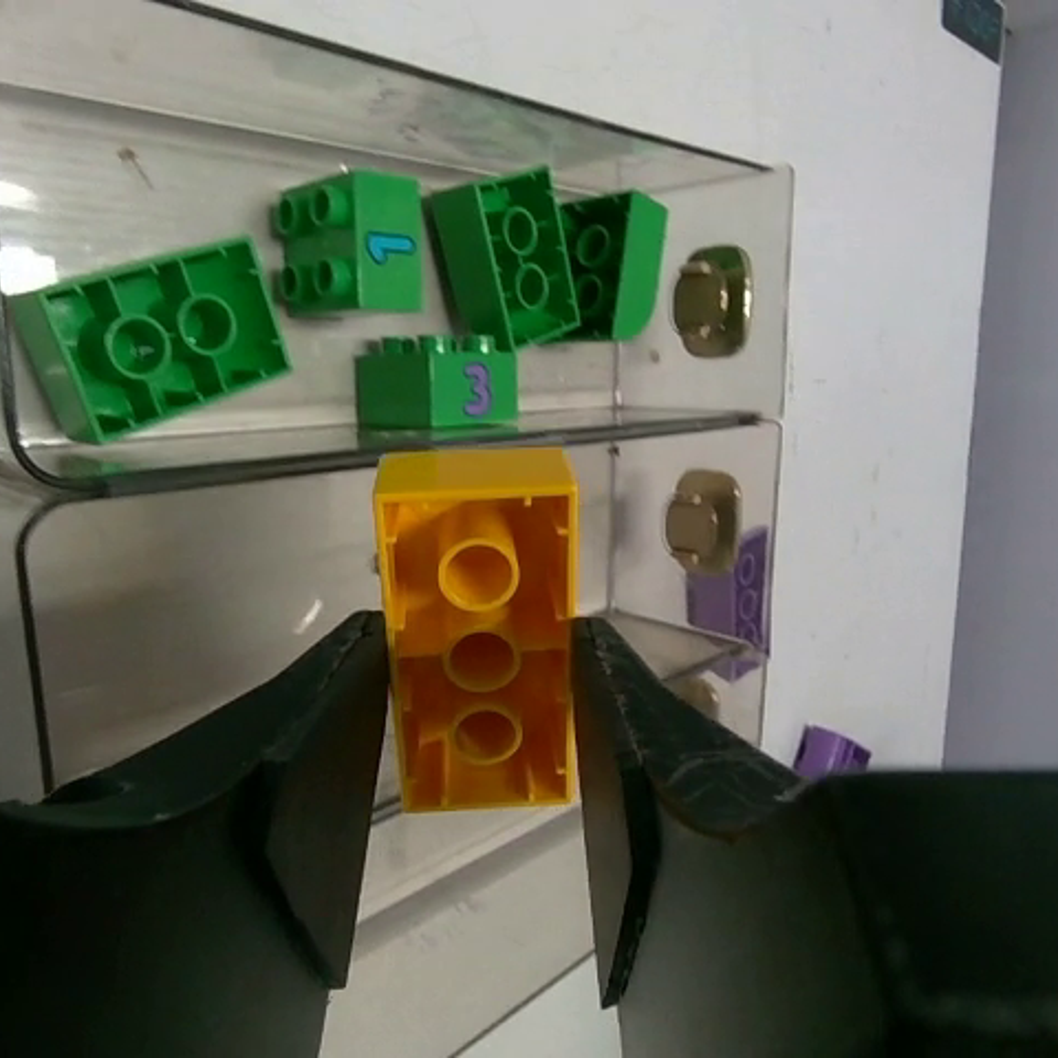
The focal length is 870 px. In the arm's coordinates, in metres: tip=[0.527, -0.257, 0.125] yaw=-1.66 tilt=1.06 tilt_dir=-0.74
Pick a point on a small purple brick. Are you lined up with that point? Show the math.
Small purple brick: pixel (726, 600)
Spot straight below the gripper: (479, 634)
Gap right in the picture ≈ 0.167 m
Gap up in the picture ≈ -0.024 m (measured in the arm's xy plane; from this camera angle, the point appears above the landing spot)
Picture right, in the arm's axes = (cos(yaw), sin(yaw)) = (cos(-1.66), sin(-1.66)) = (-0.089, -0.996)
Picture up, in the arm's axes = (-sin(yaw), cos(yaw)) = (0.996, -0.089)
Move = gap right * picture right + gap up * picture up = 0.167 * (-0.089, -0.996) + (-0.024) * (0.996, -0.089) = (-0.039, -0.164) m
Target = tip + move = (0.527, -0.257) + (-0.039, -0.164) = (0.488, -0.421) m
Distance to move = sqrt((-0.039)^2 + (-0.164)^2) = 0.169 m
Lined up (within 0.02 m)? 0.169 >= 0.02, so no
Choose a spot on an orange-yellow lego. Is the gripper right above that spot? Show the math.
Orange-yellow lego: pixel (474, 527)
Spot straight below the gripper: (479, 634)
Gap right in the picture ≈ -0.011 m
Gap up in the picture ≈ 0.020 m
Picture right, in the arm's axes = (cos(yaw), sin(yaw)) = (cos(-1.66), sin(-1.66)) = (-0.089, -0.996)
Picture up, in the arm's axes = (-sin(yaw), cos(yaw)) = (0.996, -0.089)
Move = gap right * picture right + gap up * picture up = -0.011 * (-0.089, -0.996) + 0.020 * (0.996, -0.089) = (0.021, 0.009) m
Target = tip + move = (0.527, -0.257) + (0.021, 0.009) = (0.548, -0.248) m
Distance to move = sqrt(0.021^2 + 0.009^2) = 0.023 m
Lined up (within 0.02 m)? 0.023 >= 0.02, so no
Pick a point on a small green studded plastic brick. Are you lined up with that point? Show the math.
Small green studded plastic brick: pixel (435, 380)
Spot straight below the gripper: (479, 634)
Gap right in the picture ≈ 0.048 m (measured in the arm's xy plane; from this camera angle, the point appears left of the landing spot)
Gap up in the picture ≈ 0.047 m
Picture right, in the arm's axes = (cos(yaw), sin(yaw)) = (cos(-1.66), sin(-1.66)) = (-0.089, -0.996)
Picture up, in the arm's axes = (-sin(yaw), cos(yaw)) = (0.996, -0.089)
Move = gap right * picture right + gap up * picture up = 0.048 * (-0.089, -0.996) + 0.047 * (0.996, -0.089) = (0.043, -0.052) m
Target = tip + move = (0.527, -0.257) + (0.043, -0.052) = (0.570, -0.309) m
Distance to move = sqrt(0.043^2 + (-0.052)^2) = 0.067 m
Lined up (within 0.02 m)? 0.067 >= 0.02, so no
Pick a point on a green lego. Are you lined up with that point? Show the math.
Green lego: pixel (137, 342)
Spot straight below the gripper: (479, 634)
Gap right in the picture ≈ -0.022 m
Gap up in the picture ≈ 0.053 m
Picture right, in the arm's axes = (cos(yaw), sin(yaw)) = (cos(-1.66), sin(-1.66)) = (-0.089, -0.996)
Picture up, in the arm's axes = (-sin(yaw), cos(yaw)) = (0.996, -0.089)
Move = gap right * picture right + gap up * picture up = -0.022 * (-0.089, -0.996) + 0.053 * (0.996, -0.089) = (0.055, 0.017) m
Target = tip + move = (0.527, -0.257) + (0.055, 0.017) = (0.582, -0.240) m
Distance to move = sqrt(0.055^2 + 0.017^2) = 0.058 m
Lined up (within 0.02 m)? 0.058 >= 0.02, so no
